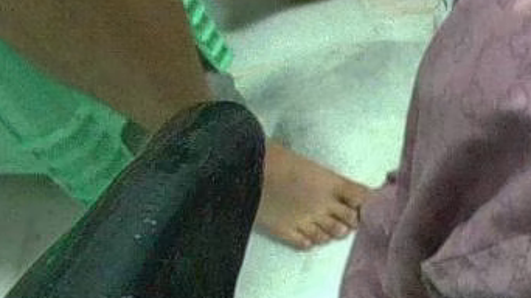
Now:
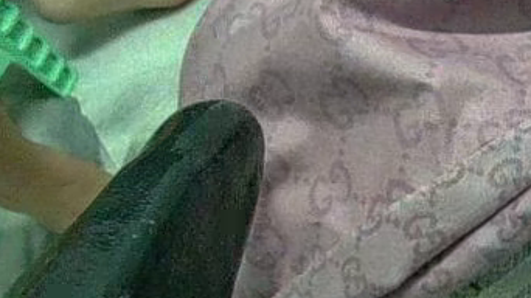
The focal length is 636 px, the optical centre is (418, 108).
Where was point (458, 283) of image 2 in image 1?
out of view
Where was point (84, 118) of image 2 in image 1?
[237, 92]
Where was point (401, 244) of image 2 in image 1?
out of view
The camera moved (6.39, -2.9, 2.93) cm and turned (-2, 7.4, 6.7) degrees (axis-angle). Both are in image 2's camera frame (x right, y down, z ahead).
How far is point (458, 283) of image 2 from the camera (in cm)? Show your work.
In image 1: out of view, so can't triangulate
Estimated depth ≈ 16.1 cm
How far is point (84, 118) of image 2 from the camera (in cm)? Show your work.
In image 1: (237, 92)
Lens distortion: small
Without the rotation = (237, 92) rotated by (2, -7.4, -6.7) degrees = (142, 96)
Disparity in x = 142 - 84 = 58 px
Pixels from centre = 142 - 418 = -276 px
Depth = (focal length * move right - pixels from centre * move ahead) / disparity = (636 * 6.39 - (-276) * 2.93) / 58 = (4064.04 - (-808.68)) / 58 = 4872.72 / 58 = 84.0 cm
